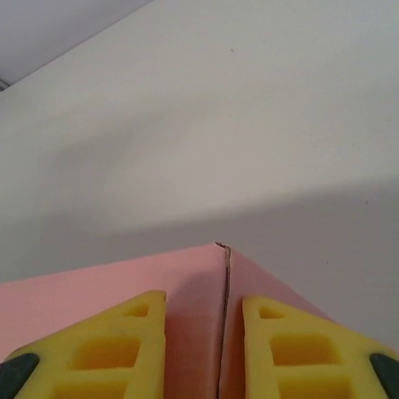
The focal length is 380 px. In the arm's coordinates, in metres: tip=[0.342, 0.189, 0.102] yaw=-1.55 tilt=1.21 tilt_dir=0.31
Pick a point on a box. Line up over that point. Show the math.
Box: at (81, 308)
Where the gripper would land: (201, 310)
Gap right in the image ~ -0.036 m
Gap up in the image ~ 0.005 m
Image right, in the arm's axes = (cos(yaw), sin(yaw)) = (cos(-1.55), sin(-1.55)) = (0.021, -1.000)
Image up, in the arm's axes = (-sin(yaw), cos(yaw)) = (1.000, 0.021)
Move = gap right * image right + gap up * image up = -0.036 * (0.021, -1.000) + 0.005 * (1.000, 0.021) = (0.004, 0.036) m
New position = tip + move = (0.342, 0.189) + (0.004, 0.036) = (0.346, 0.225) m
Length of the move = sqrt(0.004**2 + 0.036**2) = 0.036 m
Lined up to begin with (within 0.02 m)? 0.036 >= 0.02, so no
